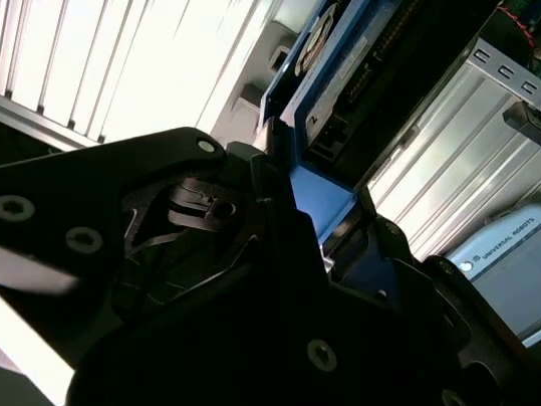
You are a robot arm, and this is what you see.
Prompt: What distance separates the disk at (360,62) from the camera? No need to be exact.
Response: 12 cm

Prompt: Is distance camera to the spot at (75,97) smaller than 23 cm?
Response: nope

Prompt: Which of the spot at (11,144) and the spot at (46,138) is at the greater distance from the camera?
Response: the spot at (11,144)

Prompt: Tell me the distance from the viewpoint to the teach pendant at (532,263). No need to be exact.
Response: 53 cm

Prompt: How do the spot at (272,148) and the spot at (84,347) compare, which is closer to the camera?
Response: the spot at (84,347)

